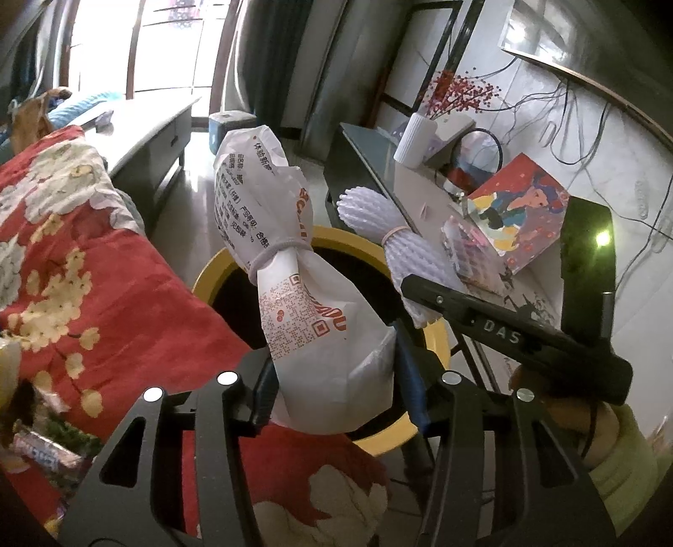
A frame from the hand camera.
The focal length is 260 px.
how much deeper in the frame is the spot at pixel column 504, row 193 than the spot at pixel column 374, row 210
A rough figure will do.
Relative to the spot at pixel column 374, row 210, the spot at pixel column 504, row 193 is further back by 41 cm.
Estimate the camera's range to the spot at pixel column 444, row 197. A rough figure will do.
In camera coordinates, the spot at pixel column 444, row 197 has a depth of 75 cm.
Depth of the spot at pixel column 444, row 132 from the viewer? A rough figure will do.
The scene depth at the spot at pixel column 444, row 132 is 86 cm.
